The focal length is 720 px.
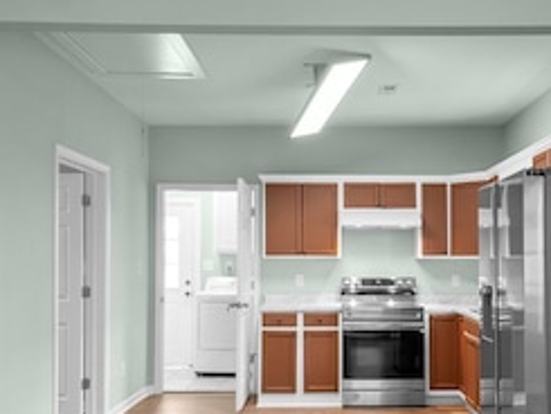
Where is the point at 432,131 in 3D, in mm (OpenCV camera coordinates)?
(1603, -753, 7217)

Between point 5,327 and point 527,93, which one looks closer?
point 5,327

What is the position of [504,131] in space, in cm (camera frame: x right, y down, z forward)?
(229, -74, 705)

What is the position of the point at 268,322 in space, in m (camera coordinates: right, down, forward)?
(-0.05, 1.07, 6.61)

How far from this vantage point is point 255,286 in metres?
6.60

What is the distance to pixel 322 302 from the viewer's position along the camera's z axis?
23.3 ft

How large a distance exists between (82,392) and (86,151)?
6.27 feet

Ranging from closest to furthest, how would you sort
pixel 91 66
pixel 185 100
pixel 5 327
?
pixel 5 327, pixel 91 66, pixel 185 100

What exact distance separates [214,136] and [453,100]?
248 centimetres

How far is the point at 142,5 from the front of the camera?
337cm

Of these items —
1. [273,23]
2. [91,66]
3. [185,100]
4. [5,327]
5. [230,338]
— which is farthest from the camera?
[230,338]

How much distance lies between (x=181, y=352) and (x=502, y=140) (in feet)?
14.9

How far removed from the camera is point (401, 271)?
23.5ft

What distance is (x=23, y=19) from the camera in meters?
3.39

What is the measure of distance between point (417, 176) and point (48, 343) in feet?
12.3

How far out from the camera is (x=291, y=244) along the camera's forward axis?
6996mm

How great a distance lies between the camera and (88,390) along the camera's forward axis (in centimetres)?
585

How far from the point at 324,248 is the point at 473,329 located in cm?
165

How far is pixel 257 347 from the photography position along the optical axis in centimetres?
671

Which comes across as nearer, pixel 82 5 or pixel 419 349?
pixel 82 5

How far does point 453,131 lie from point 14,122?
439 cm

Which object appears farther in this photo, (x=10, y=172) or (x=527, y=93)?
(x=527, y=93)

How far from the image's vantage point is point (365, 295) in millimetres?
7007
